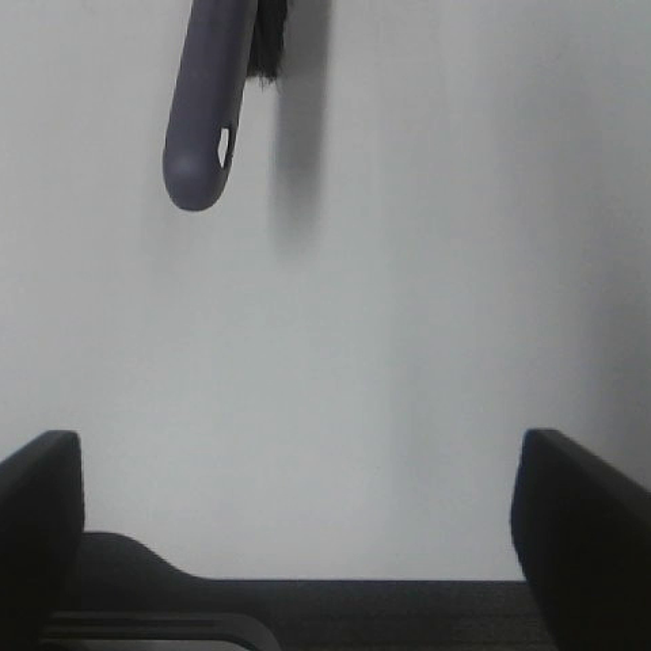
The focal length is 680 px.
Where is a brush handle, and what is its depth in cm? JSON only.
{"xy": [209, 88], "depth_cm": 29.6}
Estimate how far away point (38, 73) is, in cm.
45.2
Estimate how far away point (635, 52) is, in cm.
43.2
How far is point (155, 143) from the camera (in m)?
0.438
